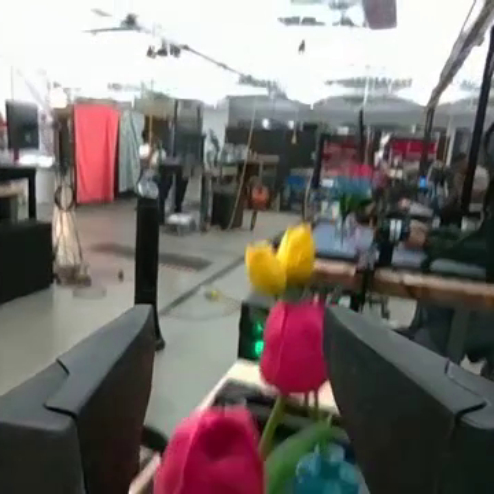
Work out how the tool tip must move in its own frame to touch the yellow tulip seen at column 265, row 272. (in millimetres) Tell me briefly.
Go 42 millimetres right, 92 millimetres down and 256 millimetres forward.
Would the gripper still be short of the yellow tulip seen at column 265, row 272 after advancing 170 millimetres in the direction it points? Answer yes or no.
yes
